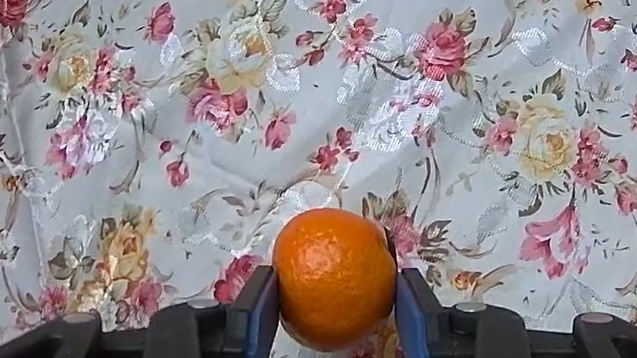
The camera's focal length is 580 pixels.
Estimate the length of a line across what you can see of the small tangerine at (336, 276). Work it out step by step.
Physical size ≈ 3.5 cm
Edge pixels: (324, 208), (349, 347)
Size in pixels = √((349 − 324)² + (347 − 208)²) = 141 px
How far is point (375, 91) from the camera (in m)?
0.216
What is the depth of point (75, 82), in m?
0.229
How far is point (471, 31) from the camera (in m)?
0.218
